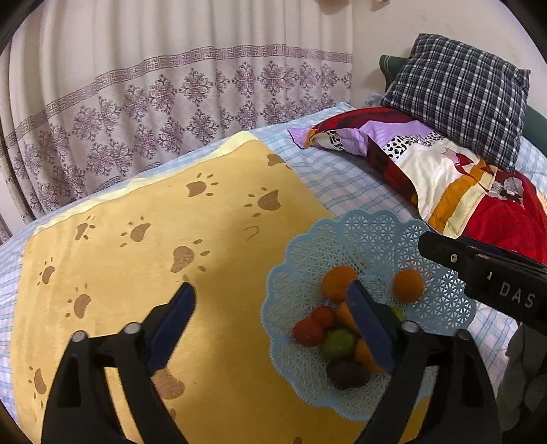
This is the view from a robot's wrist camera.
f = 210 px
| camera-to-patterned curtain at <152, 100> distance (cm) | 52.9 |
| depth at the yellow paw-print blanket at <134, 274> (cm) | 24.8 |
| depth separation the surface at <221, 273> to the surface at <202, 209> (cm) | 9.0 |
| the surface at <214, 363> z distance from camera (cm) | 17.2 |
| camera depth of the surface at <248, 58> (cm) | 61.4 |
